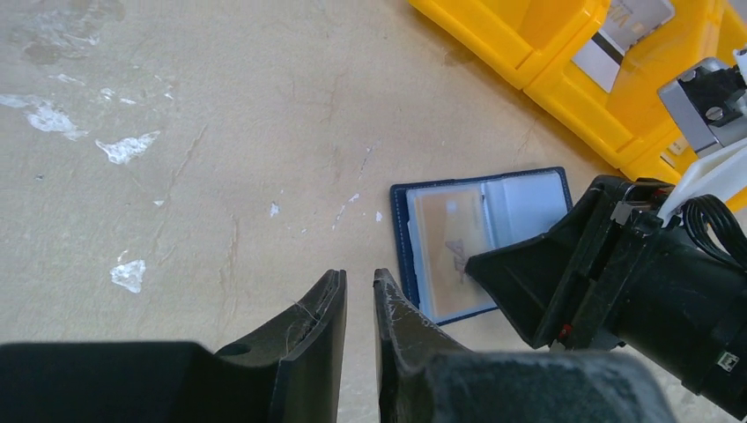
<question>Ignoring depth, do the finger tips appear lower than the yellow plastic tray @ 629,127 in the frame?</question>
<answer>Yes.</answer>
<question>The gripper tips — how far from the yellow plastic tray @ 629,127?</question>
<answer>About 309mm straight-line.</answer>
